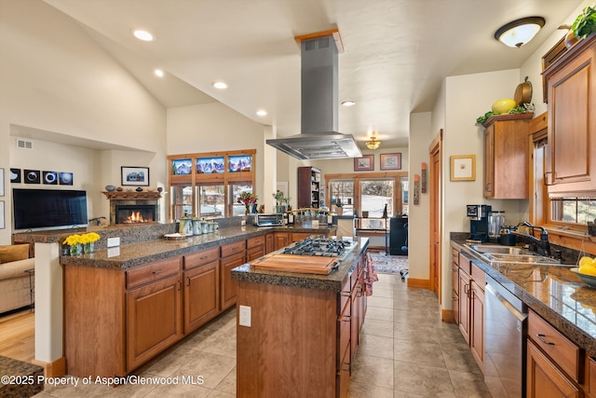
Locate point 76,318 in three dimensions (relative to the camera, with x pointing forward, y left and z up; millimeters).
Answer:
(2184, 1679, -905)

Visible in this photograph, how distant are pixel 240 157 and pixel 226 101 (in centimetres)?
330

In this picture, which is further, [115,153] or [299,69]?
[115,153]

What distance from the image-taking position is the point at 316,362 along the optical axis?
1.60 meters

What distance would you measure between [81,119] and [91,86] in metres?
0.78

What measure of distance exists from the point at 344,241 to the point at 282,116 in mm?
2650

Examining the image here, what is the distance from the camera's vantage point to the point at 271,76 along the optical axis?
316cm

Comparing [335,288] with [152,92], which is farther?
[152,92]

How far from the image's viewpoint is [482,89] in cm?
301

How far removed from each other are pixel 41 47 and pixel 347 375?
7.08 m

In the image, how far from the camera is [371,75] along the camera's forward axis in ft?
10.2

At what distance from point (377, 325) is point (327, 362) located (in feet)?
5.69

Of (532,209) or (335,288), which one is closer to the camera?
(335,288)

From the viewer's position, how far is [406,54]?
104 inches

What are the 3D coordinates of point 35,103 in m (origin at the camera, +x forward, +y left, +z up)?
(5.08, 4.63, 1.68)

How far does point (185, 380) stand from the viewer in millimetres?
2158

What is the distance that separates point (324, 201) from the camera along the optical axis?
8172 mm

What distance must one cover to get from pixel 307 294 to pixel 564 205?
7.20 ft

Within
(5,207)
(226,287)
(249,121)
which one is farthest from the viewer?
(249,121)

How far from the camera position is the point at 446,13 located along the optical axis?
2.04m

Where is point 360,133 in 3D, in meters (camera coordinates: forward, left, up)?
(5.93, -1.29, 1.34)

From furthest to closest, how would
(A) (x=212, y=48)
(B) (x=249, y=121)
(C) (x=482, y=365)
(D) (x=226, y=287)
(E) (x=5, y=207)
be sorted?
(B) (x=249, y=121) → (E) (x=5, y=207) → (D) (x=226, y=287) → (A) (x=212, y=48) → (C) (x=482, y=365)

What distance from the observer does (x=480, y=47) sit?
249 centimetres
